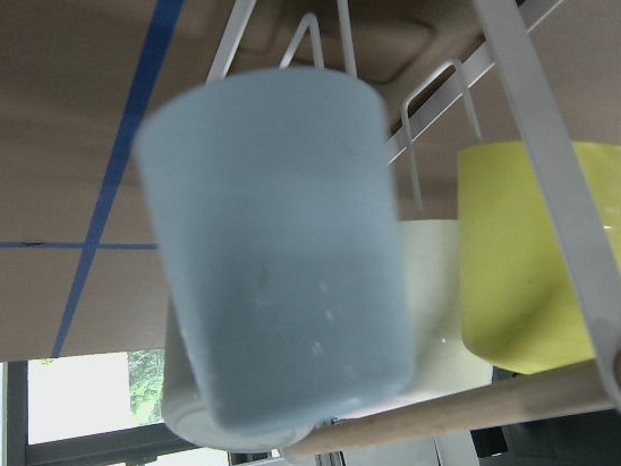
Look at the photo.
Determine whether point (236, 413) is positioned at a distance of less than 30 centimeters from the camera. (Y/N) Y
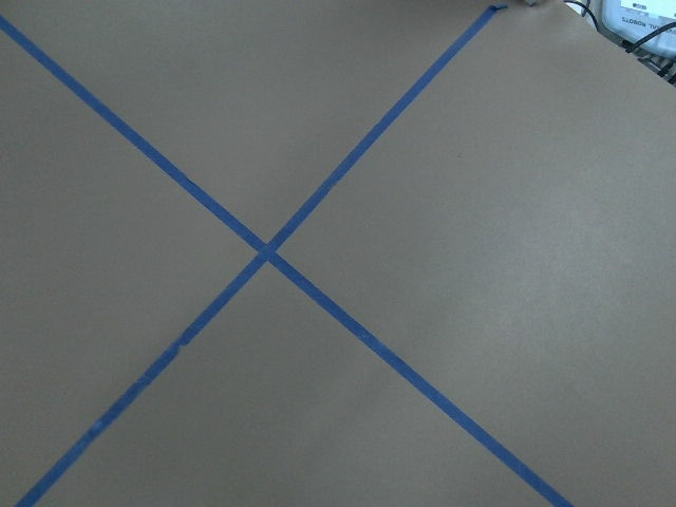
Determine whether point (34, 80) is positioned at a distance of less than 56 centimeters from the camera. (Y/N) Y
